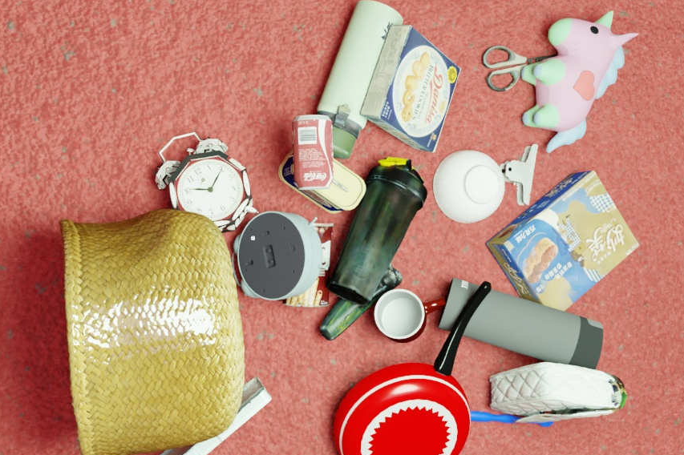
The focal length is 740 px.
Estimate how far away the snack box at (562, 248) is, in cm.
120.3
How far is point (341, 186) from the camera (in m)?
1.041
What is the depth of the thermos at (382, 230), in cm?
107.6
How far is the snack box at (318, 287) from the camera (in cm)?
107.4
